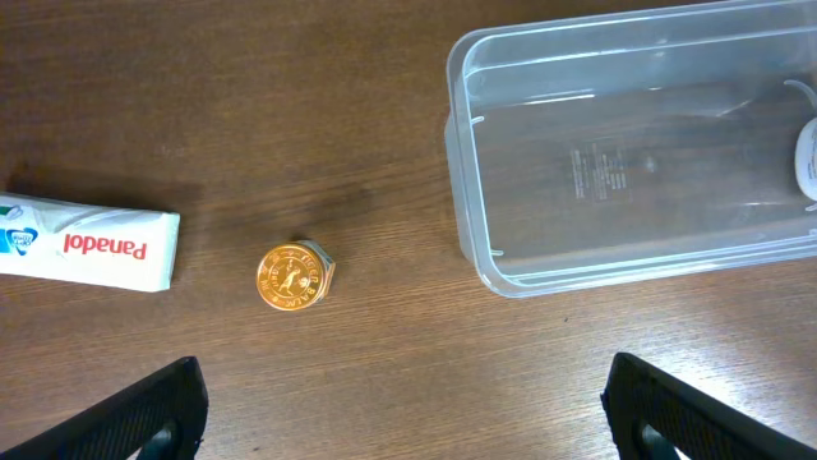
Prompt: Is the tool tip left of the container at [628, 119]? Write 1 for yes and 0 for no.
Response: 1

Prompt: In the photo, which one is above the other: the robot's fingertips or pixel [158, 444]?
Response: the robot's fingertips

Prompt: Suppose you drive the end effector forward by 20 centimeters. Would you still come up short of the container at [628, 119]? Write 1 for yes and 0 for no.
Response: 1

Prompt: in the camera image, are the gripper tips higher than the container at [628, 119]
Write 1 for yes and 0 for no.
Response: 0

